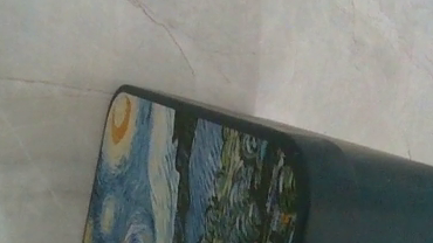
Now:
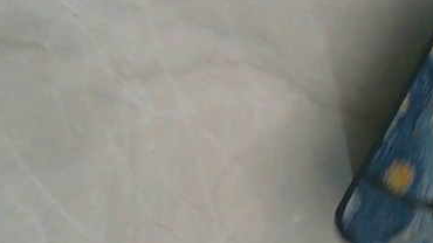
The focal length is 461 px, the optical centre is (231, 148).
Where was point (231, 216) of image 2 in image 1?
out of view
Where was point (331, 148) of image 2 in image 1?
out of view
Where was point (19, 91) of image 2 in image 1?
out of view
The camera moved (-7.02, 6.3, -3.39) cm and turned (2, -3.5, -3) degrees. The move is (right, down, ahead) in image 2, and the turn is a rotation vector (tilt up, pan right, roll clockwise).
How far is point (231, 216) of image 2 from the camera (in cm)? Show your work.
In image 1: out of view, so can't triangulate
Depth ~ 24.2 cm
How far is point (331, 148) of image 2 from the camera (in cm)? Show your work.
In image 1: out of view, so can't triangulate
Depth ~ 26.1 cm
